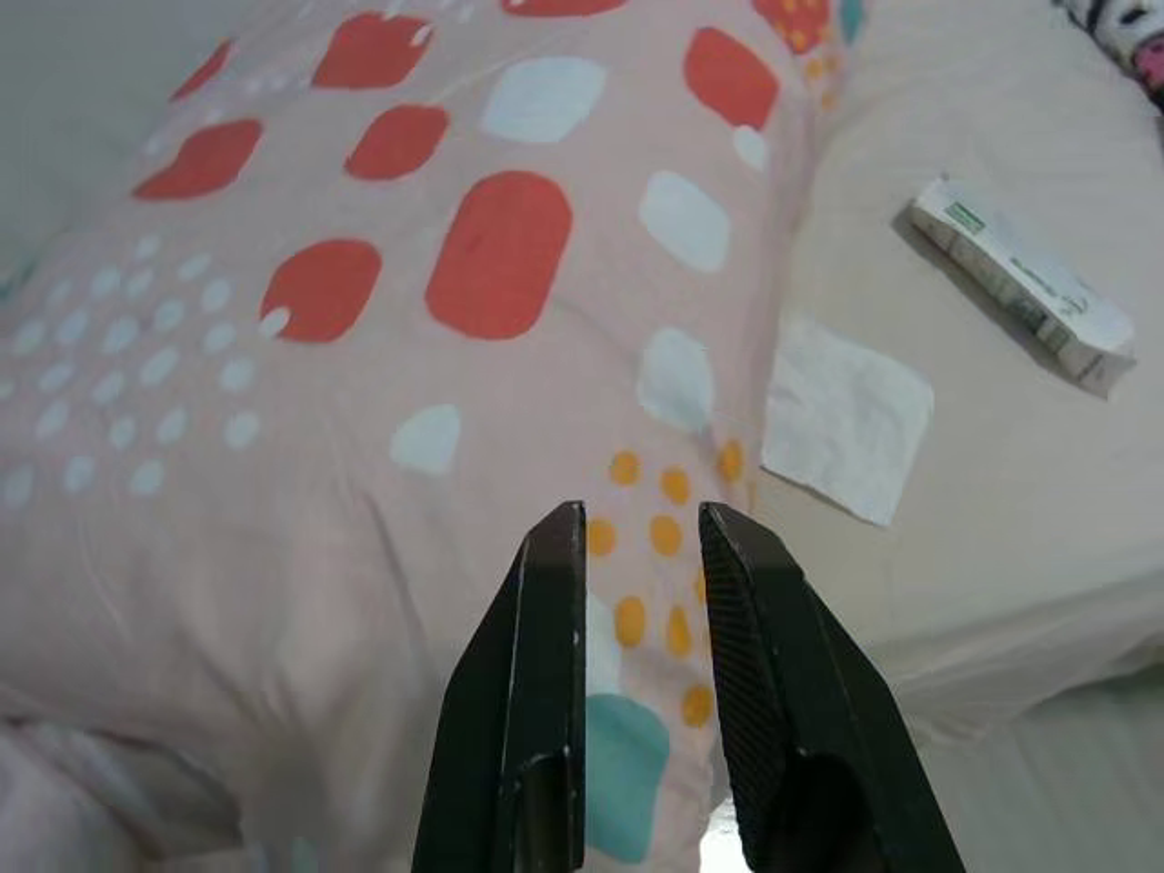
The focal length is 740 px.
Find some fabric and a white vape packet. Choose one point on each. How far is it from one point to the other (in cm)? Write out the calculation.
Fabric: at (430, 277), depth: about 27.6 cm
White vape packet: at (1084, 331), depth: about 42.3 cm
Difference across the image: about 34.5 cm
Depth difference = 42.3 - 27.6 = 14.7 cm
Total distance = sqrt(difference across the image^2 + depth difference^2) = sqrt(34.5^2 + 14.7^2) = 37.5 cm
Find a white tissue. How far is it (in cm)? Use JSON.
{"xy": [850, 410], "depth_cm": 40.9}
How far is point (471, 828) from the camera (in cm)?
6.3
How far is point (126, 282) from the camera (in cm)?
29.8
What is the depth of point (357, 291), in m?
0.275
